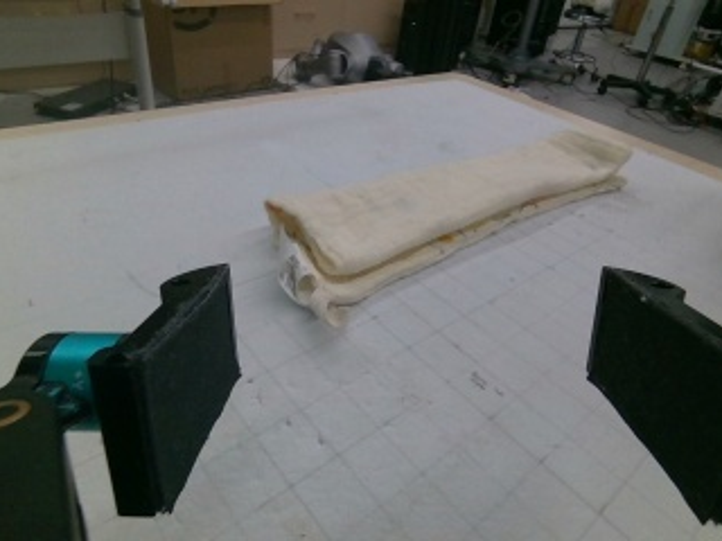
depth to the spot at pixel 16,406 ... 2.5 inches
depth to the spot at pixel 389,64 ... 96.6 inches
depth to the spot at pixel 271,512 ... 6.1 inches
depth to the spot at pixel 165,418 ... 2.8 inches
depth to the spot at pixel 470,458 ... 7.0 inches
